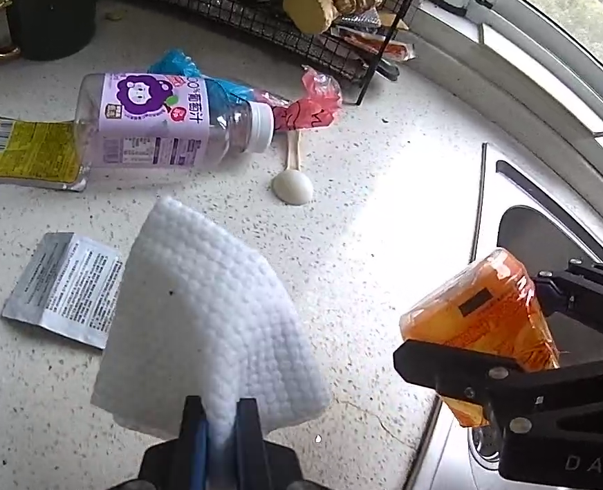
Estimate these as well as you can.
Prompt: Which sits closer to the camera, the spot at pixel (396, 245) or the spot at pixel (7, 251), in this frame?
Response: the spot at pixel (7, 251)

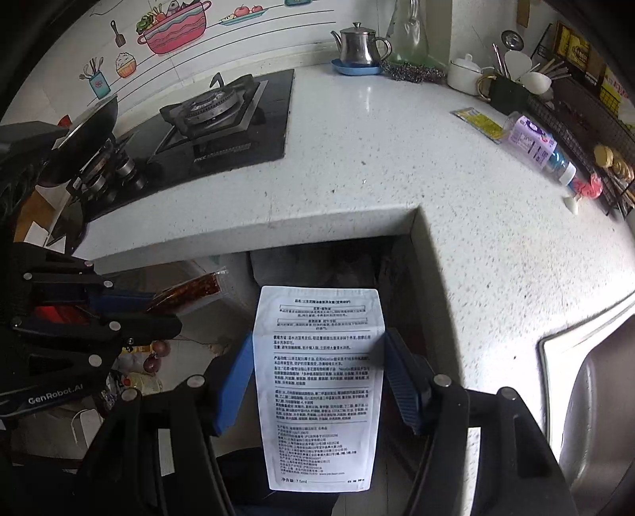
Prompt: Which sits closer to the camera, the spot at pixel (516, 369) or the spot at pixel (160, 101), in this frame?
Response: the spot at pixel (516, 369)

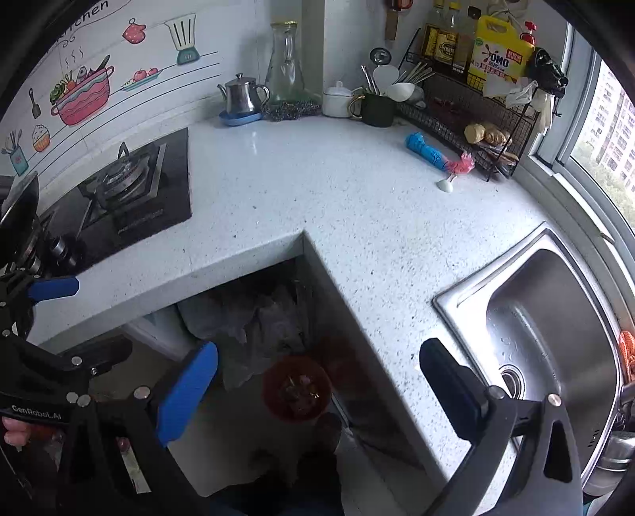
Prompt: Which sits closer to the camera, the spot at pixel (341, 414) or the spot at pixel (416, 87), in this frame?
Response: the spot at pixel (416, 87)

